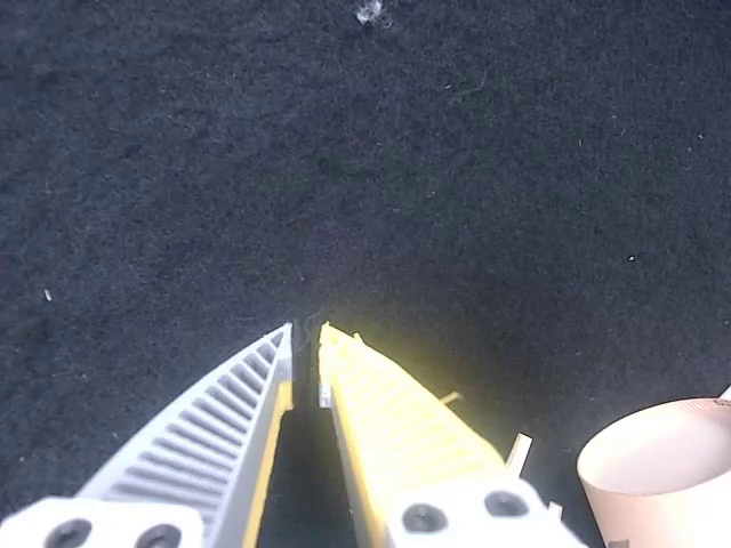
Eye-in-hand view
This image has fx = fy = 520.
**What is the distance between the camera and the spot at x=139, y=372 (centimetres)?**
about 13.9 cm

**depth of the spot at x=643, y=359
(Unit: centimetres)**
about 18.5 cm

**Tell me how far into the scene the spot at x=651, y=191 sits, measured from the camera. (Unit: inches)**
about 7.5 in

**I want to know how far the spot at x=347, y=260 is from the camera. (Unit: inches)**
about 6.2 in

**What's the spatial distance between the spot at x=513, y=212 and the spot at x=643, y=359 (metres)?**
about 0.072 m

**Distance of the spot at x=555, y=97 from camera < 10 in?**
yes

